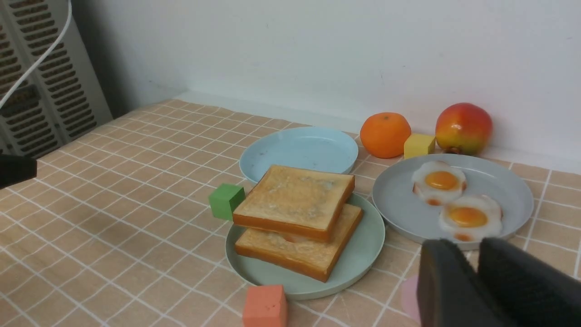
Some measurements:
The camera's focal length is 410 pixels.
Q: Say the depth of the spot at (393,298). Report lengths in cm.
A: 41.2 cm
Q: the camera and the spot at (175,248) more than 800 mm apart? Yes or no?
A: no
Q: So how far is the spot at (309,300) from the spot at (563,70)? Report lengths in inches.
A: 17.2 in
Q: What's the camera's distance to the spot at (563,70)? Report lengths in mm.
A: 533 mm
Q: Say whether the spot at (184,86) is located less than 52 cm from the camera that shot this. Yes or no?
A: no
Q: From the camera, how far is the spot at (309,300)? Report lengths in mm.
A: 423 mm
